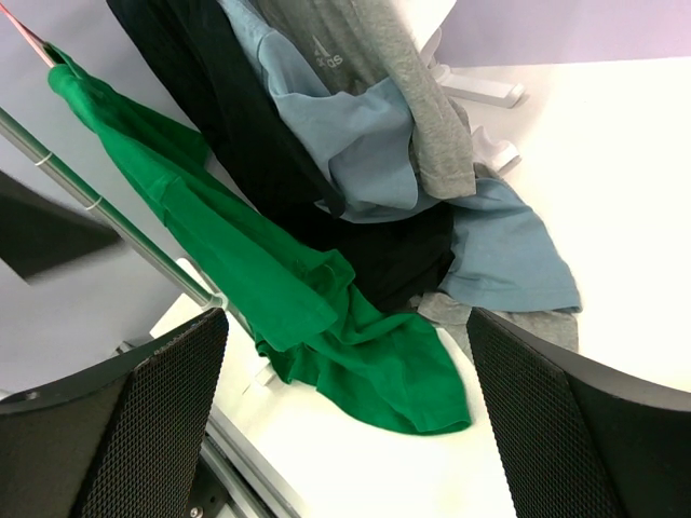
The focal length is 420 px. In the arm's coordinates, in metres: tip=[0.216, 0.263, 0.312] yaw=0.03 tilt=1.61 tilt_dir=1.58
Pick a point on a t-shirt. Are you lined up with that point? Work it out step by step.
T-shirt: pixel (384, 367)
Where the gripper would land if lowered straight down: (518, 503)
Offset right in the image ≈ -0.095 m
Offset up in the image ≈ 0.132 m
Image right, in the arm's axes = (cos(yaw), sin(yaw)) = (cos(0.03), sin(0.03)) = (1.000, 0.030)
Image up, in the arm's axes = (-sin(yaw), cos(yaw)) = (-0.030, 1.000)
Move = offset right * image right + offset up * image up = -0.095 * (1.000, 0.030) + 0.132 * (-0.030, 1.000) = (-0.099, 0.129) m
Target = tip + move = (0.216, 0.263) + (-0.099, 0.129) = (0.117, 0.392) m
Length of the move = sqrt((-0.099)^2 + 0.129^2) = 0.163 m
Lined up (within 0.02 m)? 0.163 >= 0.02, so no
